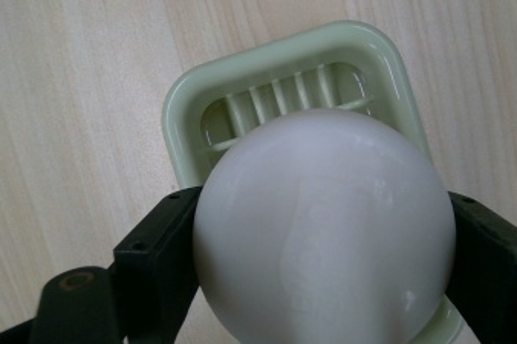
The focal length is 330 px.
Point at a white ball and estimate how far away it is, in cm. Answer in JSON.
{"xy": [325, 228], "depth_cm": 6.9}
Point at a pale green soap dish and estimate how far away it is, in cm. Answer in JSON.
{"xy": [236, 84], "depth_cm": 11.5}
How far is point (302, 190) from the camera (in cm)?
7.0
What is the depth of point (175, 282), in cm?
7.3
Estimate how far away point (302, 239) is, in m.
0.07
